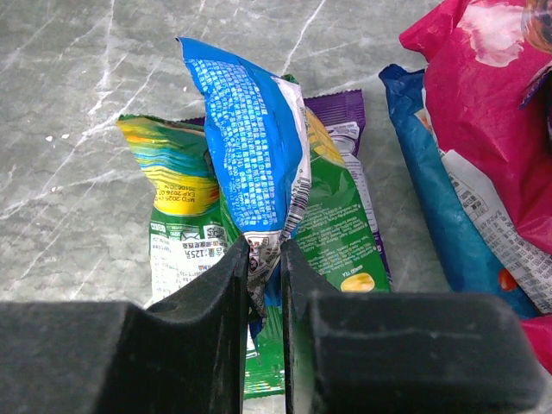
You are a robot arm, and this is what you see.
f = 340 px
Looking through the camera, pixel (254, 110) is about 125 mm away.
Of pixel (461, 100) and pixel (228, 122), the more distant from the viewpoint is pixel (461, 100).
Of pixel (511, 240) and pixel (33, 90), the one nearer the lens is pixel (511, 240).
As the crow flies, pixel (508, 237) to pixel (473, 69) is 82 mm.
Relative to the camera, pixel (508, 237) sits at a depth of 163 mm.
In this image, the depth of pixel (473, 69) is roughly 154 mm.
